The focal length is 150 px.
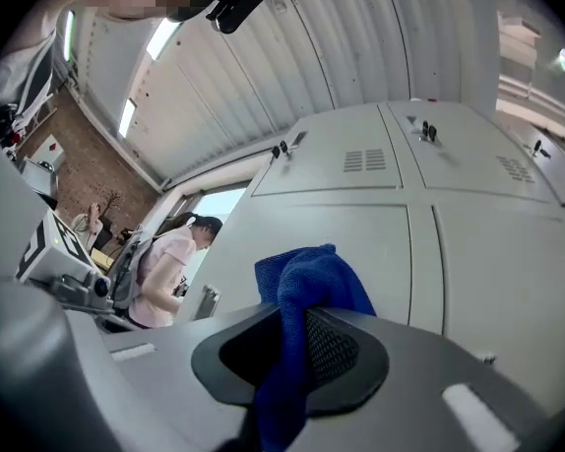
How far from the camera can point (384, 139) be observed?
0.746 feet

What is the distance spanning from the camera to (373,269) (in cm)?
12.2

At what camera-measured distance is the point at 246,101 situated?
1387mm

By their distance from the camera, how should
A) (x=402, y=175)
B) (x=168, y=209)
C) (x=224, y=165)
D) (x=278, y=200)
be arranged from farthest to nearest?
(x=168, y=209), (x=224, y=165), (x=278, y=200), (x=402, y=175)

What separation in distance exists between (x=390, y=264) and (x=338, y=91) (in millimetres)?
1631

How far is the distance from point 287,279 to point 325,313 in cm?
3.5

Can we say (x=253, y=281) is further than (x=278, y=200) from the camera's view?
No

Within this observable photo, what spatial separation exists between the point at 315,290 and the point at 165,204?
3914mm

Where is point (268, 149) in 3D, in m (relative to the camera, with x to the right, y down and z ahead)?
(-0.176, -0.900, 1.636)

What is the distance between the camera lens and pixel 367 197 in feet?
0.563

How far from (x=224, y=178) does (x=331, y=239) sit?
2.369 meters

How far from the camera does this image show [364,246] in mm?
139

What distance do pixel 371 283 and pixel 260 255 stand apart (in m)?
0.134

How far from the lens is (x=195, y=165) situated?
2613mm

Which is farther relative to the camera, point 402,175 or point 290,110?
point 290,110

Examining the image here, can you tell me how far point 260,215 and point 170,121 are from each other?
115.37 inches

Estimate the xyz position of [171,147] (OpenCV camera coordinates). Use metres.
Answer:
(-2.149, -1.499, 2.338)

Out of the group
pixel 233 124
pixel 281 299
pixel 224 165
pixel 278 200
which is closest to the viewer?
pixel 281 299

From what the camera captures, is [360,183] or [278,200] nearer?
[360,183]

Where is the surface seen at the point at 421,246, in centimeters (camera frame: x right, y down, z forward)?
(13.3, 2.0, 10.9)

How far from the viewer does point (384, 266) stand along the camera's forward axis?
118 mm

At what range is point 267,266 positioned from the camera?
128 mm

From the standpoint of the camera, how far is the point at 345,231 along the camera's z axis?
15.9 cm
